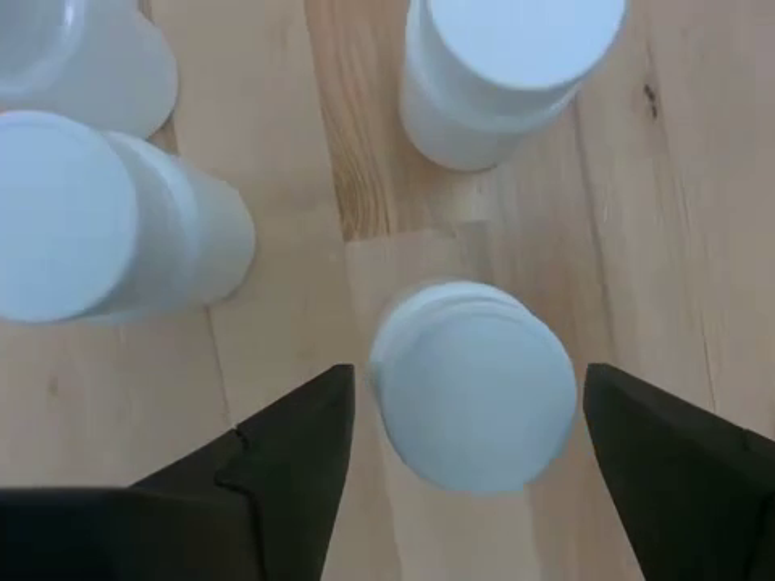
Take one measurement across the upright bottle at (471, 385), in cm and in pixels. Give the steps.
Real size ≈ 3.4 cm
Edge pixels: (401, 456), (538, 319)
Apparent size = √((538 - 401)² + (456 - 319)²) = 194 px
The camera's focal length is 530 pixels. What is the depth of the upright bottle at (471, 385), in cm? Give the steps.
Depth = focal length × real size / apparent size = 530 × 3.4 / 194 = 9.3 cm
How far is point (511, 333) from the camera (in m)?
0.09
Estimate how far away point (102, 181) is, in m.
0.09
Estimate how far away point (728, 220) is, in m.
0.17
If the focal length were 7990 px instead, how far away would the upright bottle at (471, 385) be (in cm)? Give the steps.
Depth = focal length × real size / apparent size = 7990 × 3.4 / 194 = 140.0 cm
